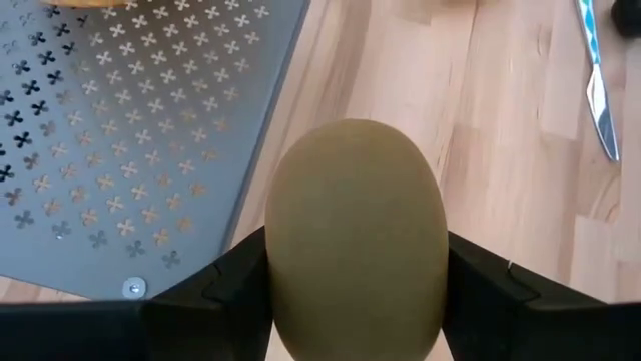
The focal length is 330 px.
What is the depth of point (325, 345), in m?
0.074
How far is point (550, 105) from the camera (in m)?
0.345
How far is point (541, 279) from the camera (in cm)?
6.6
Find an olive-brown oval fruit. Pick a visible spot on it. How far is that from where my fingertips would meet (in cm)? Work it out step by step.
Where the fingertips would meet: at (353, 240), depth ~ 11.0 cm
Olive-brown oval fruit: at (357, 227), depth ~ 7.5 cm
Ahead = object depth - fingertip depth = 7.5 - 11.0 = -3.5 cm
Right of the fingertips ~ -0.2 cm
Down from the fingertips ~ -0.9 cm
Distance = sqrt(ahead**2 + right**2 + down**2) = sqrt((-3.5)**2 + (-0.2)**2 + (-0.9)**2) = 3.6 cm
